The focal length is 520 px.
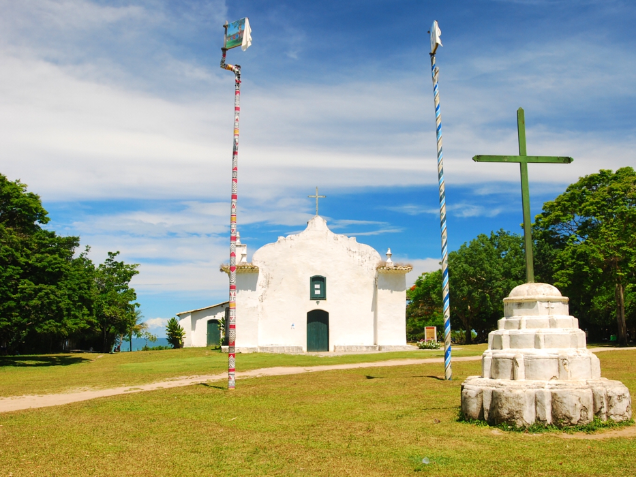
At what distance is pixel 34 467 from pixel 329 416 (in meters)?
4.25

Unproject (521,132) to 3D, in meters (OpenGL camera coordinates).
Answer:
(3.61, 1.88, -9.09)

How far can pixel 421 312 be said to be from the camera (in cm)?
5067

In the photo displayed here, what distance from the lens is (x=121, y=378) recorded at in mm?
15317

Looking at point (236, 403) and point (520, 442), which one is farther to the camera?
point (236, 403)

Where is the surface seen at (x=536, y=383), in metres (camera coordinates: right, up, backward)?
(3.01, -2.00, -7.05)

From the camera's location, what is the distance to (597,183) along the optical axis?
95.3ft

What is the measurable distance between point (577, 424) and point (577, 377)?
793 millimetres

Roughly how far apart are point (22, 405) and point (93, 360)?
613 inches

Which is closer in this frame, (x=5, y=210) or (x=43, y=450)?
(x=43, y=450)

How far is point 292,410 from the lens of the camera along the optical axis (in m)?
9.06

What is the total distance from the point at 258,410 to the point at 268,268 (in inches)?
711

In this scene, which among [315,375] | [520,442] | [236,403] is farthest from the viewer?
[315,375]

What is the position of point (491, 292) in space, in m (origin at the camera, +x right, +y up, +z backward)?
(12.03, -3.77, -35.69)

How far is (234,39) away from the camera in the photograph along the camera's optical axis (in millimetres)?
12782

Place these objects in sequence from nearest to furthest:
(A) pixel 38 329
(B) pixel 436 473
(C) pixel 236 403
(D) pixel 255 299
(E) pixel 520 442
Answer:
(B) pixel 436 473 → (E) pixel 520 442 → (C) pixel 236 403 → (A) pixel 38 329 → (D) pixel 255 299

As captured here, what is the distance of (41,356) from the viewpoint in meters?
27.5

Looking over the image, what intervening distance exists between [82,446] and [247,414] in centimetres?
282

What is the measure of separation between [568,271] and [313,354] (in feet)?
45.9

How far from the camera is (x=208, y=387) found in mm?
12573

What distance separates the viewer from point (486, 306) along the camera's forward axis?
36.9 m

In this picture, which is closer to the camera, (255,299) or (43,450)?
(43,450)

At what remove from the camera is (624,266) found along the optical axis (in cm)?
2577
